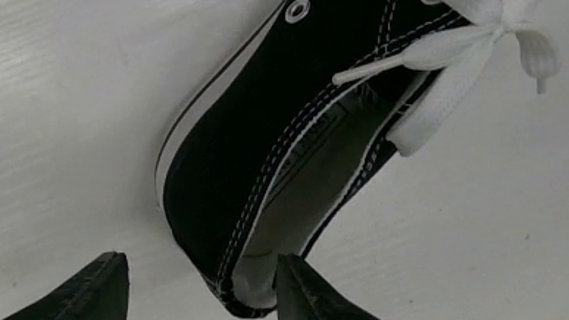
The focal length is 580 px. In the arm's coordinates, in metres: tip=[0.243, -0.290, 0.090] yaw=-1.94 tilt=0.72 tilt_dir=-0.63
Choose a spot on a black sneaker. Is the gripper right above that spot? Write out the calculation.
Black sneaker: pixel (387, 28)
Spot straight below the gripper: (183, 237)
Error right in the picture ~ 0.054 m
Error up in the picture ~ 0.060 m
Picture right, in the arm's axes = (cos(yaw), sin(yaw)) = (cos(-1.94), sin(-1.94)) = (-0.361, -0.933)
Picture up, in the arm's axes = (-sin(yaw), cos(yaw)) = (0.933, -0.361)
Move = error right * picture right + error up * picture up = 0.054 * (-0.361, -0.933) + 0.060 * (0.933, -0.361) = (0.036, -0.072) m
Target = tip + move = (0.243, -0.290) + (0.036, -0.072) = (0.279, -0.362) m
Distance to move = sqrt(0.036**2 + (-0.072)**2) = 0.080 m
Lined up (within 0.02 m)? 0.080 >= 0.02, so no
